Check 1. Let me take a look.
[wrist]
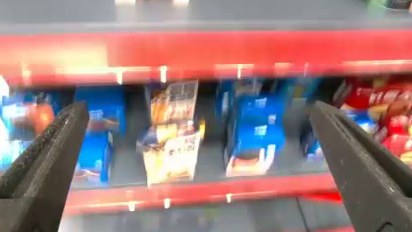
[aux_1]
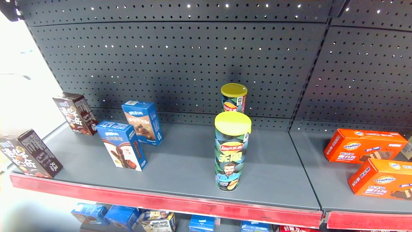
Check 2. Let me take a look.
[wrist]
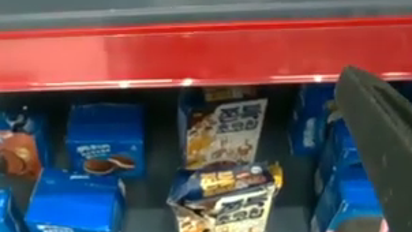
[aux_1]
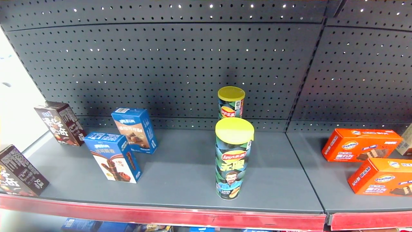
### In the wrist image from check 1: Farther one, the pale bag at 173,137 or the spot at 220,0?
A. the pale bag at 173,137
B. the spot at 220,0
A

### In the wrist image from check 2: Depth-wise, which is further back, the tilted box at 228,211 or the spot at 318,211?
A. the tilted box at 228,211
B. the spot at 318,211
B

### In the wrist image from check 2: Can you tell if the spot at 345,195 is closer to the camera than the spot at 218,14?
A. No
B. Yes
A

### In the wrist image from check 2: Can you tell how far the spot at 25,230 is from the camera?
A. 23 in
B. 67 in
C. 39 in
A

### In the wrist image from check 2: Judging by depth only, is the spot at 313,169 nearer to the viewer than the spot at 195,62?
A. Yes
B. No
B

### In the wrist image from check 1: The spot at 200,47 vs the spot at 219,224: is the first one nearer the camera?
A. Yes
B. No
A

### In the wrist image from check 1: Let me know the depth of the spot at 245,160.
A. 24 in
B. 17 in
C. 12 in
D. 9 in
A

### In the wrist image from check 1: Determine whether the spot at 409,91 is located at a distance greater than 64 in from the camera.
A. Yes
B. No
B

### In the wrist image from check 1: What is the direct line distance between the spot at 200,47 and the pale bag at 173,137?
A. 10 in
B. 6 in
A

